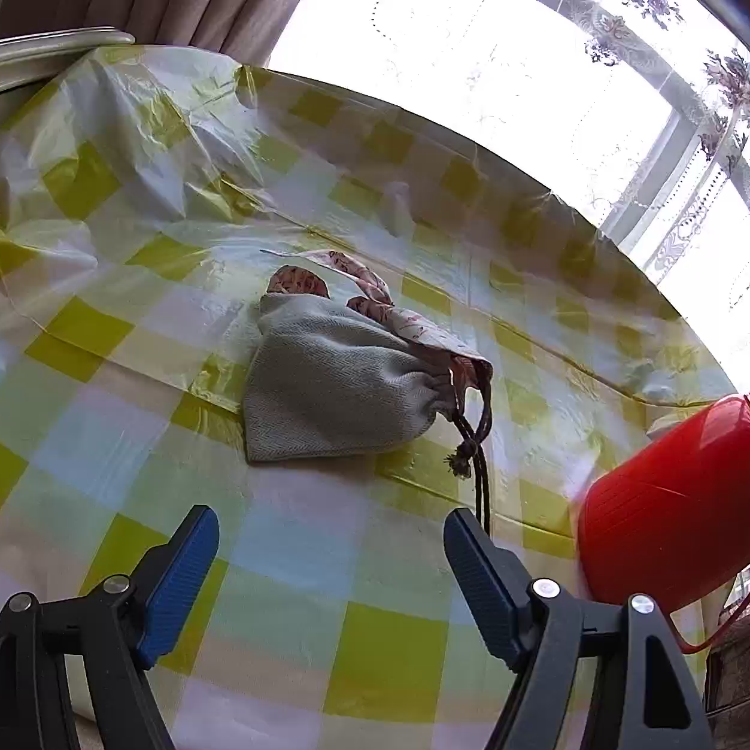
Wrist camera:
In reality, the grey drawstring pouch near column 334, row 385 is 11.3 cm wide.
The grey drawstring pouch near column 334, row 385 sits 18.3 cm from the camera.
